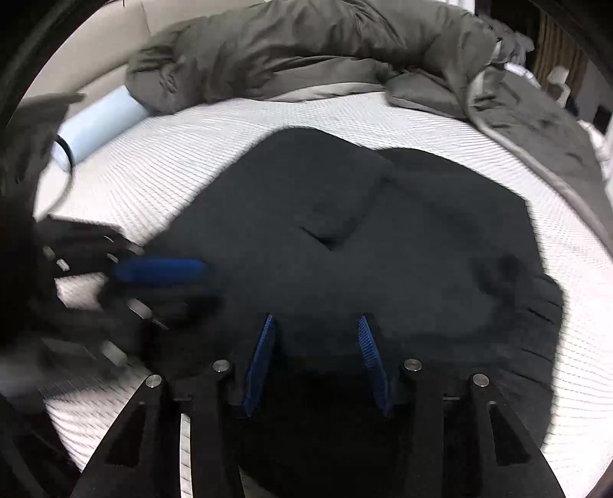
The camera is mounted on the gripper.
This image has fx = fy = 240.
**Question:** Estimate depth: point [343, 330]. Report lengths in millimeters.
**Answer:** Roughly 121 millimeters.

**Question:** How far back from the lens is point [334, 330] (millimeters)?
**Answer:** About 122 millimeters from the camera.

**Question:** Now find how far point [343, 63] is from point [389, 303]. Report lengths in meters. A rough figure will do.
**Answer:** approx 0.57 meters

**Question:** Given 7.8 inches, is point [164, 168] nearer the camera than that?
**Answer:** No.

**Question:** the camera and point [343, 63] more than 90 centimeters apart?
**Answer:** No.

